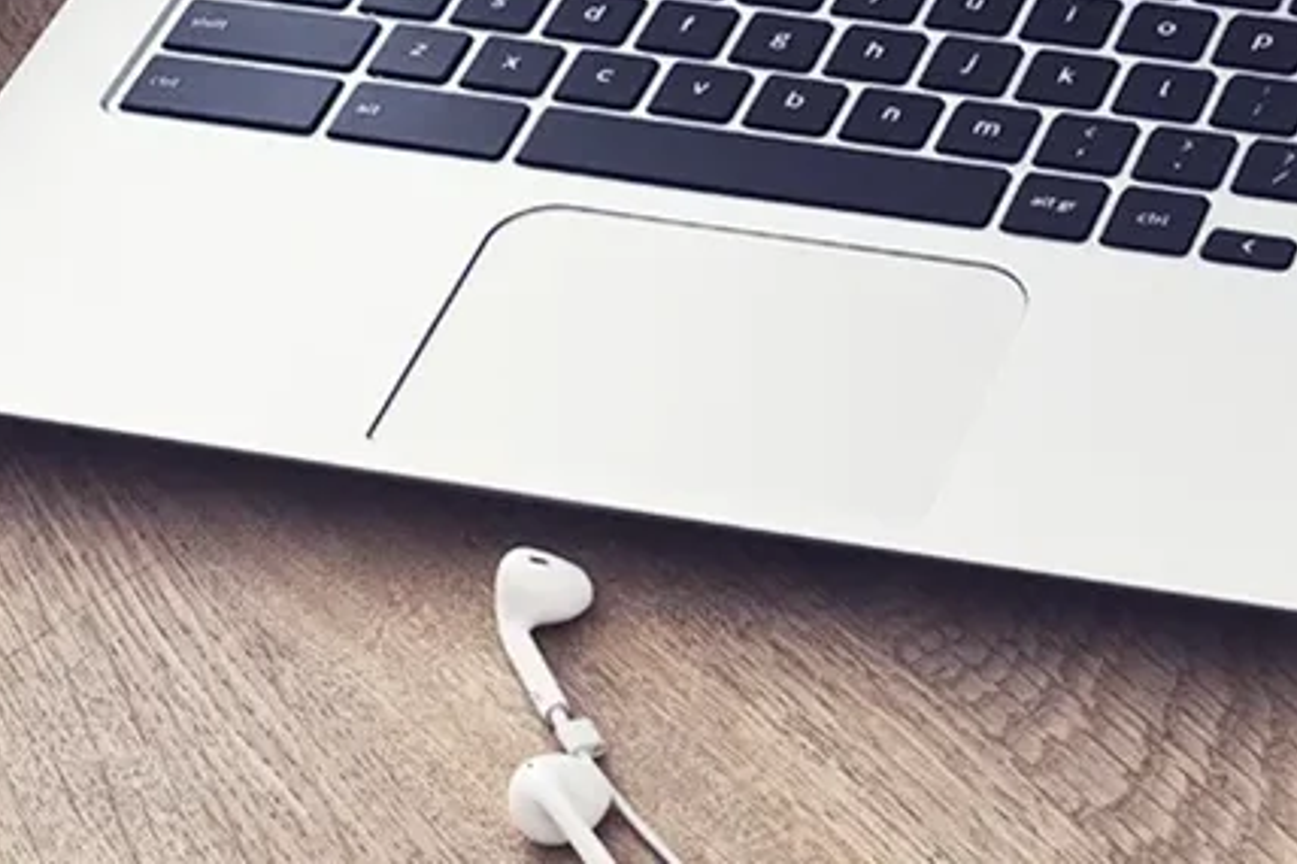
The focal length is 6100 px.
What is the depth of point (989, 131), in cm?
125.8
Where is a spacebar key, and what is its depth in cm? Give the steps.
Position in the image: (765, 171)
Endpoints: (528, 137), (1004, 198)
Apparent size = √((1004 − 528)² + (198 − 137)²) = 480 px
True size ≈ 9.8 cm
Distance from the camera = focal length × true size / apparent size = 6100 × 9.8 / 480 = 124.5 cm
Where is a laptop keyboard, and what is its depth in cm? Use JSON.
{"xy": [910, 53], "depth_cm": 128.0}
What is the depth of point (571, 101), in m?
1.274
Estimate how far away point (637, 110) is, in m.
1.269
